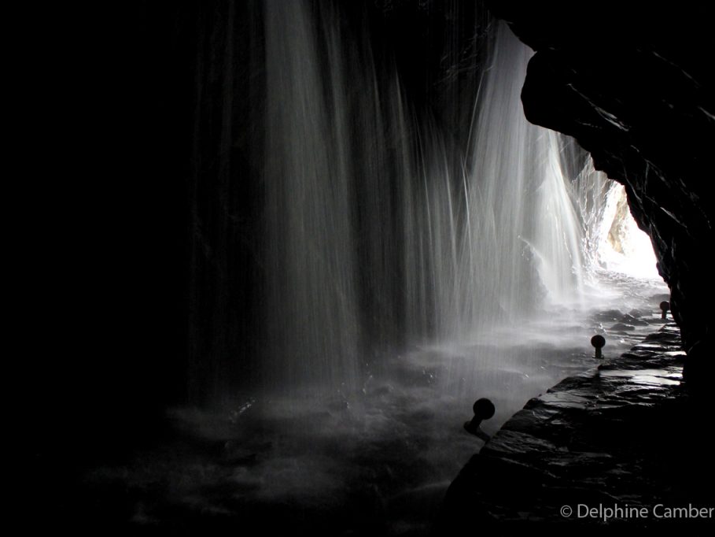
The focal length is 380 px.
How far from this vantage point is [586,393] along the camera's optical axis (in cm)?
421

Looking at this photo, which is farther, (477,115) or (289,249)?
(477,115)

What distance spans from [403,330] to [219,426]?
5854 millimetres

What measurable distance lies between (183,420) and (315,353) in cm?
271

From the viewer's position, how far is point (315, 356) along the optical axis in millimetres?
7657

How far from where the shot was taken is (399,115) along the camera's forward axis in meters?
10.1

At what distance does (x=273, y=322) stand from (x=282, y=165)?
295 centimetres

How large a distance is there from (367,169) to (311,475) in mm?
6979

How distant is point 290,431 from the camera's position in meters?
5.37

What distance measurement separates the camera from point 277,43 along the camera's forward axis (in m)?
6.92

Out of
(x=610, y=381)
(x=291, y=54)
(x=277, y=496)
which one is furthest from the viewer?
(x=291, y=54)

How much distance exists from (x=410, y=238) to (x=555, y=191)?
50.5 feet

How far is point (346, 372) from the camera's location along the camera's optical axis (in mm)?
7896

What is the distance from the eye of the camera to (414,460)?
4540mm

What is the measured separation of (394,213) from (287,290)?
4.24m

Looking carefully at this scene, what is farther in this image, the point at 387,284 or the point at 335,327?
the point at 387,284

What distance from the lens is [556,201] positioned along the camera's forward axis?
22237 millimetres

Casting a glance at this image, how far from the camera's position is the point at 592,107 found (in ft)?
13.3

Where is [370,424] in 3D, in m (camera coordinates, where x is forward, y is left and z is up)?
(5.58, -0.20, -2.29)

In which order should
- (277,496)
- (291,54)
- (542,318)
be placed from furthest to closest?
(542,318) > (291,54) > (277,496)

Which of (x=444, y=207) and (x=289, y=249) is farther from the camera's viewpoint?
(x=444, y=207)

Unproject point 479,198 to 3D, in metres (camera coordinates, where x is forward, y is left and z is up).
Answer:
(14.36, -4.61, 2.63)

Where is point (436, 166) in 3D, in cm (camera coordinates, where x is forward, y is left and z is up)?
(1189, -248, 318)
